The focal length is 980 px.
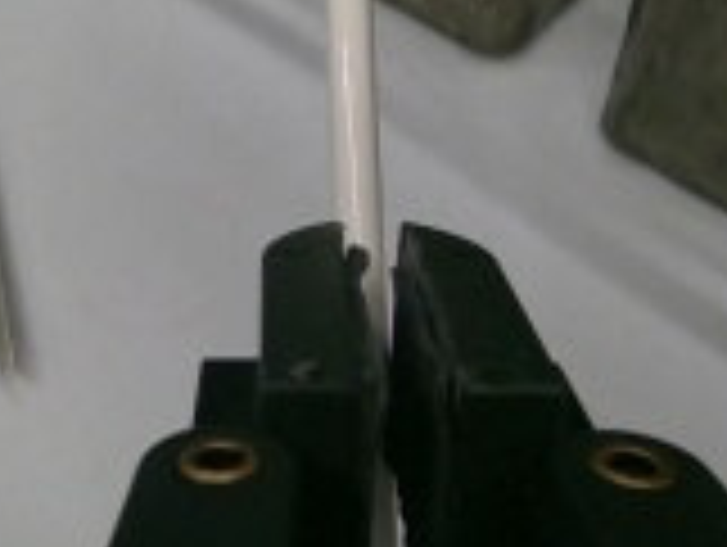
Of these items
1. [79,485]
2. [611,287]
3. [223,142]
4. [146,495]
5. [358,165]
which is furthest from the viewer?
[223,142]

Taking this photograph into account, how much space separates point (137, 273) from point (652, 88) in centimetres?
12.2

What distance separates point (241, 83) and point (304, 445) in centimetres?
18.8

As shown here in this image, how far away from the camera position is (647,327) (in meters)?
0.215

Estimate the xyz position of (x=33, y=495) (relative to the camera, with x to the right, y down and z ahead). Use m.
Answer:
(-0.068, 0.045, 0.197)

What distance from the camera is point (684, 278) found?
8.72 inches

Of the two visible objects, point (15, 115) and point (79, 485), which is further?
point (15, 115)

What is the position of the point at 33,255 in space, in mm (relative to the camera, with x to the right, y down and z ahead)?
(-79, -4, 226)

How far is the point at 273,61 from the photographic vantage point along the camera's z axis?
10.11 inches

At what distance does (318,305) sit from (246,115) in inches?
6.56

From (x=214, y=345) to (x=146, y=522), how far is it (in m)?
0.152

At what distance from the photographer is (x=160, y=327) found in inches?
8.51

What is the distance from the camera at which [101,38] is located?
262 mm

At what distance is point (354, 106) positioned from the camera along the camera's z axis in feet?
0.331

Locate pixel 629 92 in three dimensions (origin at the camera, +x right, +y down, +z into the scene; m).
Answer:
(0.059, -0.041, 0.224)

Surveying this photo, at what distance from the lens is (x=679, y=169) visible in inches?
9.05

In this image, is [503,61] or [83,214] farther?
[503,61]

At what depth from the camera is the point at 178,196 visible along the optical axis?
23.4cm

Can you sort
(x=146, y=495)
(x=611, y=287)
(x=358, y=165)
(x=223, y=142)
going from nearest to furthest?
(x=146, y=495)
(x=358, y=165)
(x=611, y=287)
(x=223, y=142)

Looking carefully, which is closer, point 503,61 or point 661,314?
point 661,314

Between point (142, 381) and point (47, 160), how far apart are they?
69 mm

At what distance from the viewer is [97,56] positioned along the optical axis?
0.850 feet

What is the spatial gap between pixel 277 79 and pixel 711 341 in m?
0.121
